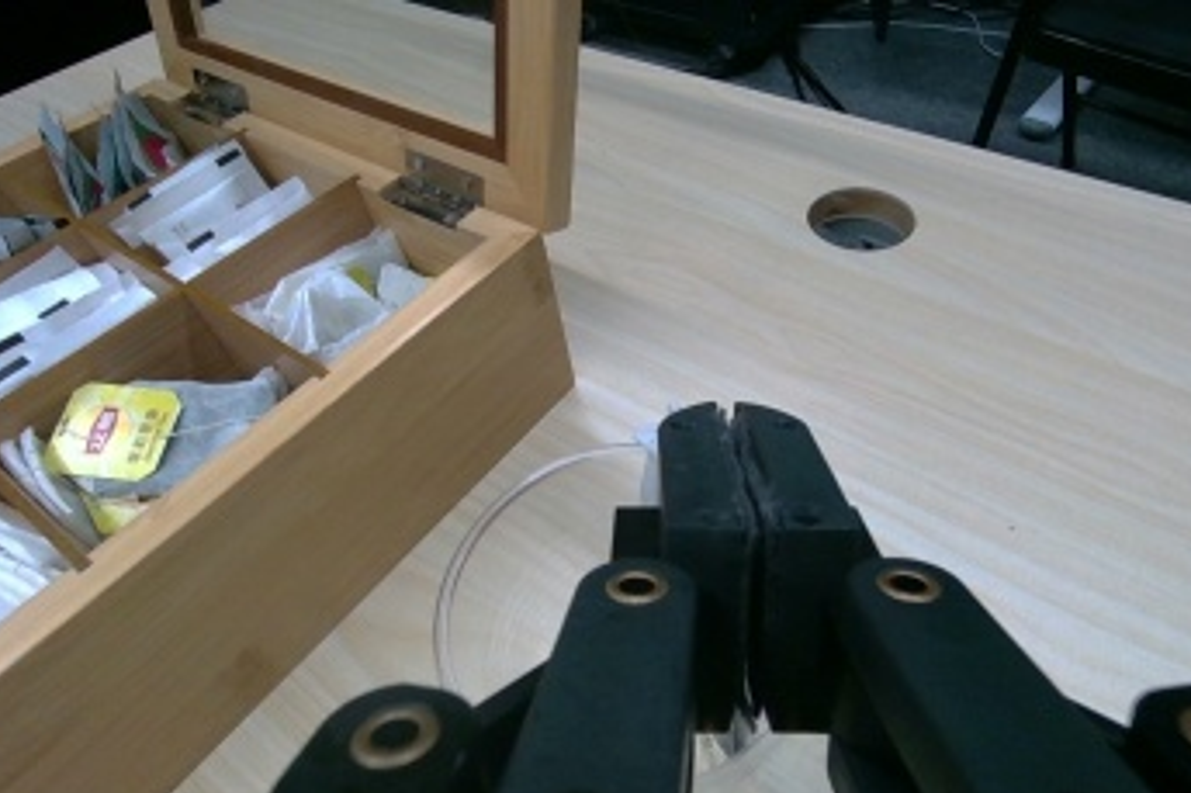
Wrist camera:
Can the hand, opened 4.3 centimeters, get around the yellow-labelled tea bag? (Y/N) Y
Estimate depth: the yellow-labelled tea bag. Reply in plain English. Roughly 21.5 centimeters.
